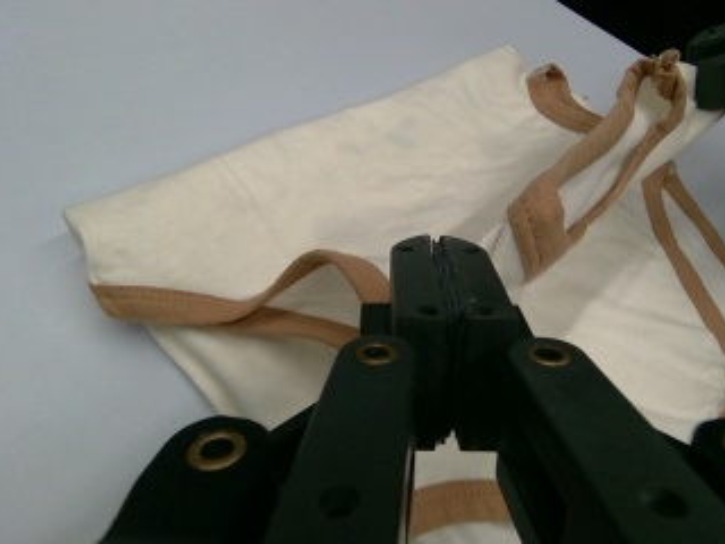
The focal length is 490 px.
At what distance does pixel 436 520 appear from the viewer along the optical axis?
0.491 feet

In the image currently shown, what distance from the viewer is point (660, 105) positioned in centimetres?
18.7

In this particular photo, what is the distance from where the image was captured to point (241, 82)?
0.259 meters

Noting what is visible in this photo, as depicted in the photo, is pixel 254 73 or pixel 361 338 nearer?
pixel 361 338

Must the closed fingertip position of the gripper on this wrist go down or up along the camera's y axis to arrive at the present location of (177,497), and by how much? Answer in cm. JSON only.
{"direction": "down", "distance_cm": 1.7}

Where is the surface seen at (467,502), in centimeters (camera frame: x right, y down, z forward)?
(3.4, 7.4, 15.5)

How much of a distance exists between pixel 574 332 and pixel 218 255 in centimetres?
14.8

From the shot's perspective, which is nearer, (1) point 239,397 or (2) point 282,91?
(1) point 239,397

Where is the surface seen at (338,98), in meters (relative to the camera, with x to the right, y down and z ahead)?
(-0.012, -0.093, 0.267)

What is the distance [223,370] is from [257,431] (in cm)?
11.0

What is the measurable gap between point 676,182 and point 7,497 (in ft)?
1.099

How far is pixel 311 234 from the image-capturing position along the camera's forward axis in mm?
206

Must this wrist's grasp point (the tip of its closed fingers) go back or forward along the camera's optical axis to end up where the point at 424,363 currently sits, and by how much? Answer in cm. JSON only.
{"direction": "back", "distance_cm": 2.9}

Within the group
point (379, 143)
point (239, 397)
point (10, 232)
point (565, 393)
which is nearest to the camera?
point (565, 393)

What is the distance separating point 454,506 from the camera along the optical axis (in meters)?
0.153

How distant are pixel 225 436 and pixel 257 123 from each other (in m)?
0.205

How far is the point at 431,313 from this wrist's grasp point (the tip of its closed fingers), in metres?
0.026

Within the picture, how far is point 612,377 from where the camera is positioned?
0.192 m

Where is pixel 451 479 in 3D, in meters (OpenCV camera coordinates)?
(0.029, 0.067, 0.157)

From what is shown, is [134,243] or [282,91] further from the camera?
[282,91]

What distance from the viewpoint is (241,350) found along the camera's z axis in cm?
17.3

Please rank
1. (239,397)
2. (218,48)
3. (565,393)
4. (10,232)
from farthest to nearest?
1. (218,48)
2. (10,232)
3. (239,397)
4. (565,393)

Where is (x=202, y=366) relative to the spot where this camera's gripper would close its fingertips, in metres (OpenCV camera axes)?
(-0.071, 0.024, 0.056)

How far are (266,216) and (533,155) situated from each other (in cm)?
14.9

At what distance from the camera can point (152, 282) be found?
179 millimetres

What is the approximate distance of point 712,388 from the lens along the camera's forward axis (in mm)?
196

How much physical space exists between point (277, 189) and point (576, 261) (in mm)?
141
